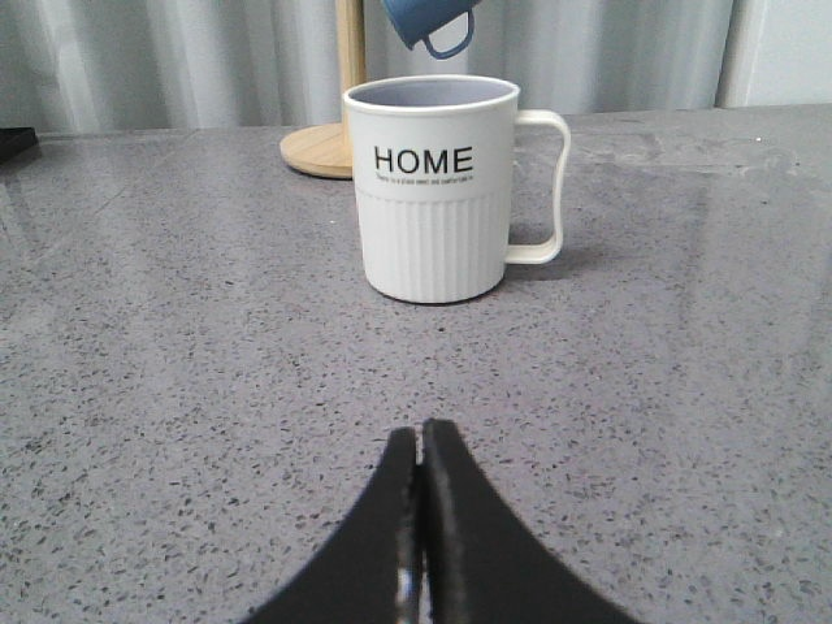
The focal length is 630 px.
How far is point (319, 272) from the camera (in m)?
0.345
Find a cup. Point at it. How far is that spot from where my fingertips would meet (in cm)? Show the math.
Where the fingertips would meet: at (425, 471), depth: about 11.7 cm
Cup: at (432, 137), depth: about 26.0 cm
Ahead = object depth - fingertip depth = 26.0 - 11.7 = 14.3 cm
Right of the fingertips: about 0.4 cm
Down from the fingertips: about -9.8 cm
Distance = sqrt(ahead^2 + right^2 + down^2) = sqrt(14.3^2 + 0.4^2 + (-9.8)^2) = 17.3 cm
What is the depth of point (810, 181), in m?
0.451
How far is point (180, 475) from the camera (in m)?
0.212
